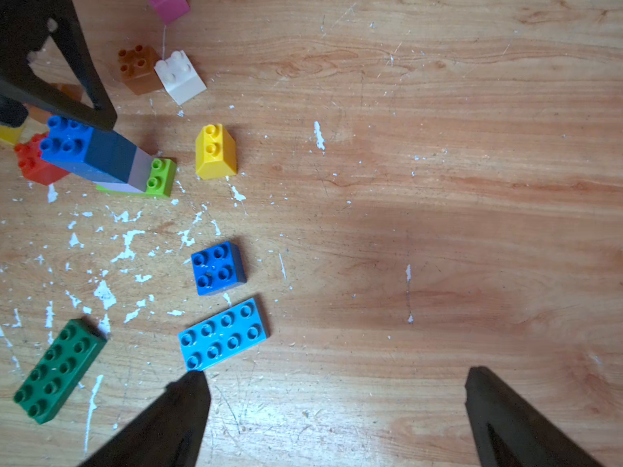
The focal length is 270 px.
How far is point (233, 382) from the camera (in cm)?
21.2
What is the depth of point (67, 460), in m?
0.21
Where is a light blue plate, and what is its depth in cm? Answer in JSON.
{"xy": [224, 334], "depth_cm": 21.1}
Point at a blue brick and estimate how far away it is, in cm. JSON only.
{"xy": [218, 268], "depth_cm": 21.3}
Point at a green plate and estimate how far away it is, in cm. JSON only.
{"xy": [58, 369], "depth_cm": 20.7}
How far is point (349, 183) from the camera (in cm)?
24.3
